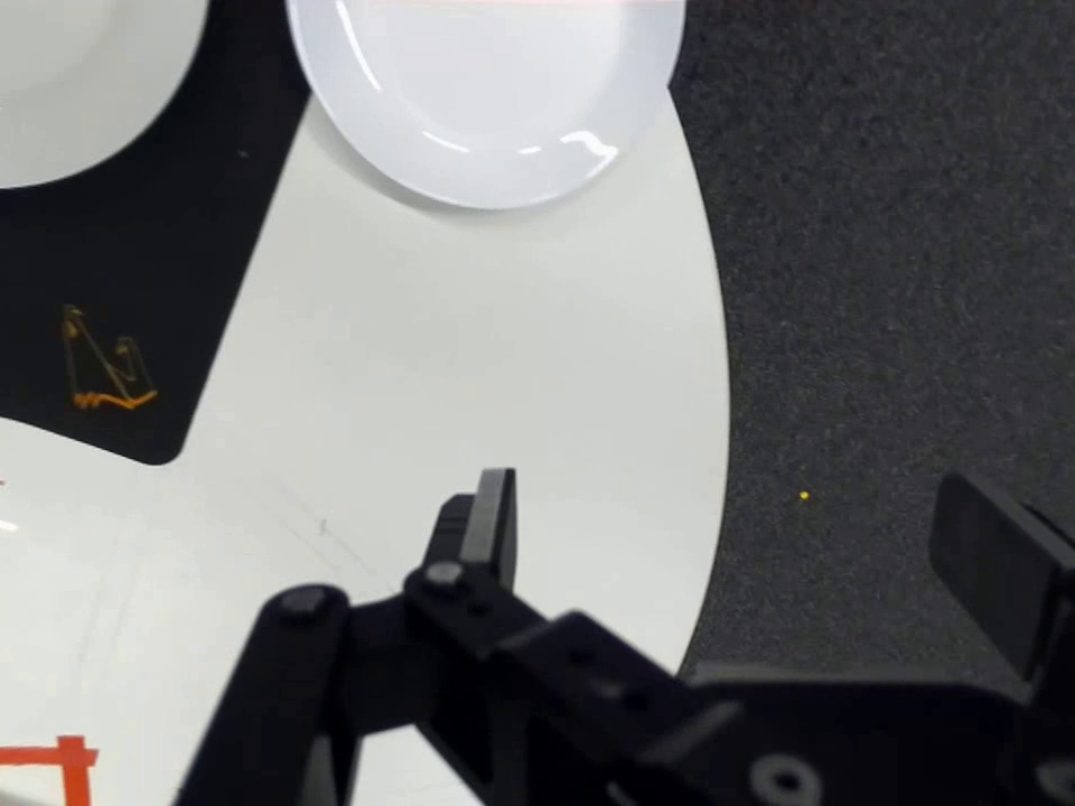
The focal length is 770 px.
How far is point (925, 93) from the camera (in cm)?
115.7
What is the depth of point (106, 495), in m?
0.475
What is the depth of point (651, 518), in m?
0.525
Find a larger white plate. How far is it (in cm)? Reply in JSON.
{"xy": [491, 96], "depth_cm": 40.1}
